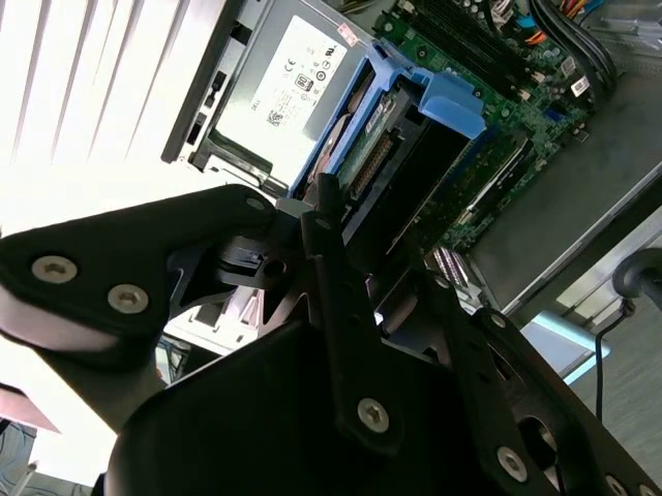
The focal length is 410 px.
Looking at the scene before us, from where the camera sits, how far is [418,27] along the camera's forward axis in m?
0.398

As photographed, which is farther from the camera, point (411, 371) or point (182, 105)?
point (182, 105)

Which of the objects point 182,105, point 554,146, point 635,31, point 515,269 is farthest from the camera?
point 554,146

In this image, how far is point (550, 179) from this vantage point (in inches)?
17.80

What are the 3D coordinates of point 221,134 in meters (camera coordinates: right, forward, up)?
(-0.084, 0.316, 0.086)

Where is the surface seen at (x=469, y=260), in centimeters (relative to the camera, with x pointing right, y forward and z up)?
(17.6, 51.7, -1.9)

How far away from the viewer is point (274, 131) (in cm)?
31.5

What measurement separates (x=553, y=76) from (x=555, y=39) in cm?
8.1

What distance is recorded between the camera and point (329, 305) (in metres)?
0.084

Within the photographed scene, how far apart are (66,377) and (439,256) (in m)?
0.447

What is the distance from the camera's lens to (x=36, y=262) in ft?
0.220

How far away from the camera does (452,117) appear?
0.387ft

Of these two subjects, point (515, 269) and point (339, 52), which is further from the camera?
point (515, 269)

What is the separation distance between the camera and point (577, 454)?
0.087 metres

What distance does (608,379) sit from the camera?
190.3 centimetres

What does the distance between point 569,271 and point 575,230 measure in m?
0.037

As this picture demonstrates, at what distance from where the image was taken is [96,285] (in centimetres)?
6.9

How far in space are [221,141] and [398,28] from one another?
0.218 metres

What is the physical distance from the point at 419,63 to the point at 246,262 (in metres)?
0.380

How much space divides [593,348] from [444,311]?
2.054 feet

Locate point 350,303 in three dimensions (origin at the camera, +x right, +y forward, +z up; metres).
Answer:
(0.004, 0.088, -0.012)

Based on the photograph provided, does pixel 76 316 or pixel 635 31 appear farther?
pixel 635 31

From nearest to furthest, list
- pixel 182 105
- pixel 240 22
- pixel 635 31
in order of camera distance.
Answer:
pixel 240 22, pixel 182 105, pixel 635 31
